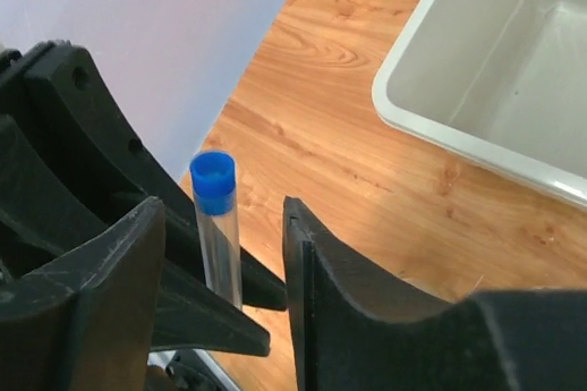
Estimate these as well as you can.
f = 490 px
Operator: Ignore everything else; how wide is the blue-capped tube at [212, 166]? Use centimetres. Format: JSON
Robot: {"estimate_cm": 1.2}
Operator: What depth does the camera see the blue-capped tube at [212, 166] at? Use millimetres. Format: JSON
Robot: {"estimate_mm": 138}
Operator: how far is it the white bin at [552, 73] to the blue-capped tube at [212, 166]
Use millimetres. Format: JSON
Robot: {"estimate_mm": 403}
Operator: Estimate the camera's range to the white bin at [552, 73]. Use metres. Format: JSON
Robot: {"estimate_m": 0.421}
